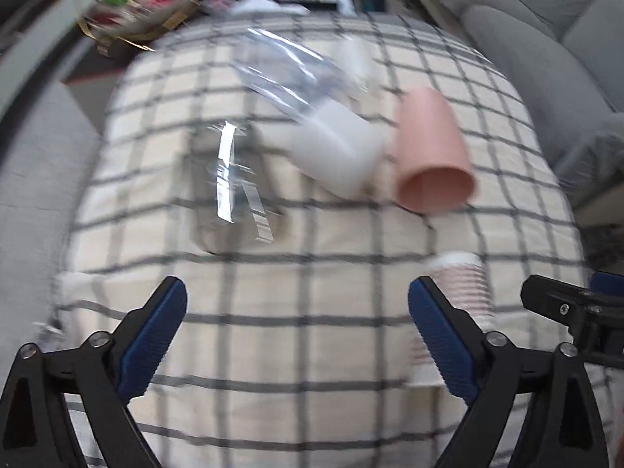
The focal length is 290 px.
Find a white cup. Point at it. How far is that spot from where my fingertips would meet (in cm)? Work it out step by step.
Where the fingertips would meet: pixel (297, 275), depth: about 13.1 cm
White cup: pixel (336, 148), depth: about 21.2 cm
Forward = object depth - fingertip depth = 21.2 - 13.1 = 8.1 cm
Right of the fingertips: about 2.9 cm
Down from the fingertips: about -7.3 cm
Distance = sqrt(forward^2 + right^2 + down^2) = sqrt(8.1^2 + 2.9^2 + (-7.3)^2) = 11.3 cm
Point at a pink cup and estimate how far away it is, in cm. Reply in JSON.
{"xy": [430, 191], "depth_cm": 24.4}
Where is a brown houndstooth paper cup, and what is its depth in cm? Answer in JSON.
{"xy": [456, 274], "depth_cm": 17.6}
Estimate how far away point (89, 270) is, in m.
0.21
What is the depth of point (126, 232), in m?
0.23
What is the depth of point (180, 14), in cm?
46.7
